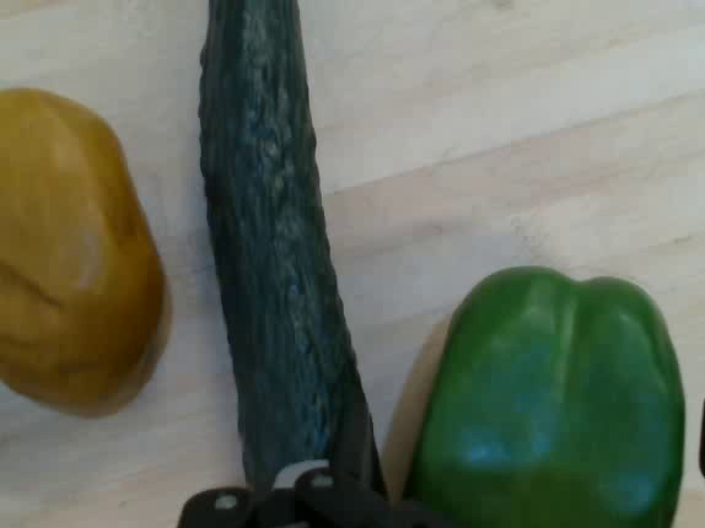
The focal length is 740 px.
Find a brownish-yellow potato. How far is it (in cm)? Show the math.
Location: (66, 247)
Opposite edges: (84, 106), (84, 413)
Size in the image = 413 − 106 = 307 px
Actual size ≈ 8.7 cm
Distance = focal length × actual size / size in the image = 740 × 8.7 / 307 = 21.0 cm
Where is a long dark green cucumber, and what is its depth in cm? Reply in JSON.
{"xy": [263, 247], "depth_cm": 21.4}
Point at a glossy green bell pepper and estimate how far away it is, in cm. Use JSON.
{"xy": [553, 394], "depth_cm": 18.4}
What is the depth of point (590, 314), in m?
0.190
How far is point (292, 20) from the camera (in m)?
0.238
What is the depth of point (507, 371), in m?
0.185
